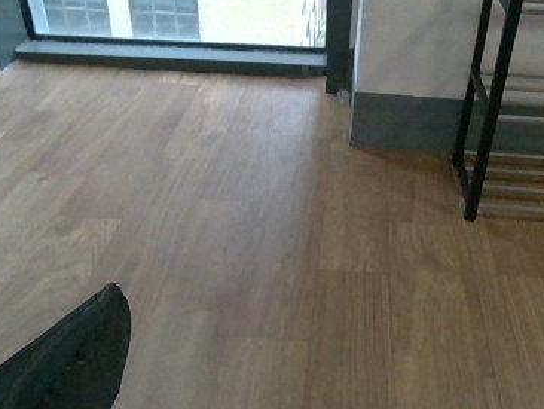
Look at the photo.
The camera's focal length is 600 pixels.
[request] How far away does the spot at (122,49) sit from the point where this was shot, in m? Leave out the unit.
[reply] 1.65
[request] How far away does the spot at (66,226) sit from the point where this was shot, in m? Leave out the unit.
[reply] 1.00
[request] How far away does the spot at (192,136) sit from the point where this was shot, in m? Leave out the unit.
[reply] 1.27
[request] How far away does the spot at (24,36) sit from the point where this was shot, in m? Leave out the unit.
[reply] 1.68
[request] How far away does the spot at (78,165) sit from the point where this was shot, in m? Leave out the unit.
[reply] 1.17
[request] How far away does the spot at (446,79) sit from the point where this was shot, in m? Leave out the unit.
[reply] 1.07
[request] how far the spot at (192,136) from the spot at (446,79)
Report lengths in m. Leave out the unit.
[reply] 0.53
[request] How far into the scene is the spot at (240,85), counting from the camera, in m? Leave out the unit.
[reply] 1.49
